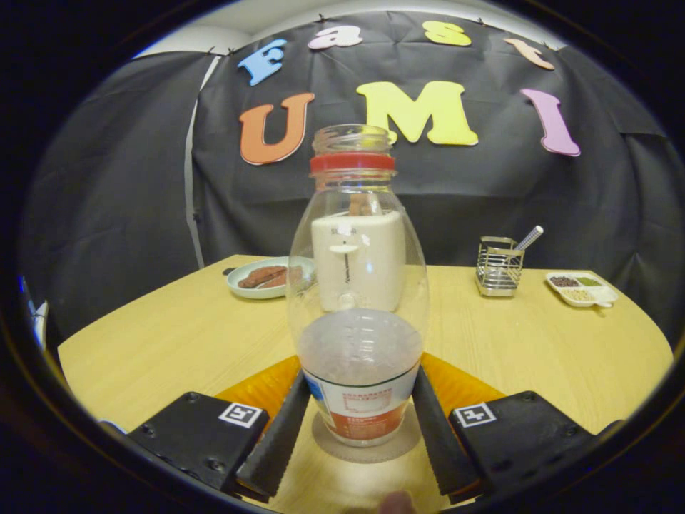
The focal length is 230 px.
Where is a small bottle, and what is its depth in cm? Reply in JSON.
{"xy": [358, 304], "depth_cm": 8.5}
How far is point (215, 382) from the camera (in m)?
0.195
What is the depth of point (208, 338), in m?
0.278
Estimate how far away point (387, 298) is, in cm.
8.7
